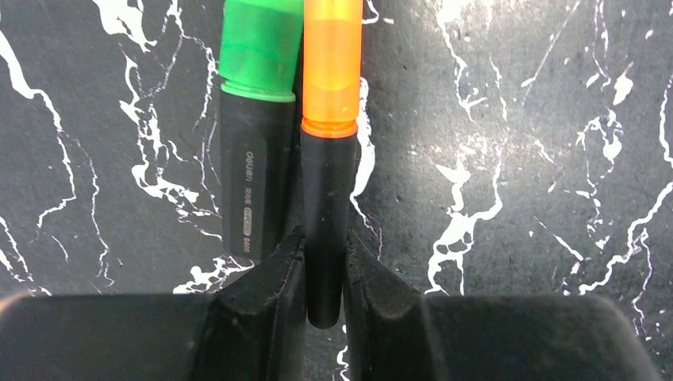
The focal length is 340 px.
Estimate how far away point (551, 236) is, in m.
0.145
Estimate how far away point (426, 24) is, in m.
0.117
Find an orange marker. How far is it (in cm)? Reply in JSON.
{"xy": [332, 16], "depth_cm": 8.0}
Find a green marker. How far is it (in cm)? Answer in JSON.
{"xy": [263, 24], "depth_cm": 10.7}
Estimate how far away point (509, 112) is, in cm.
12.6
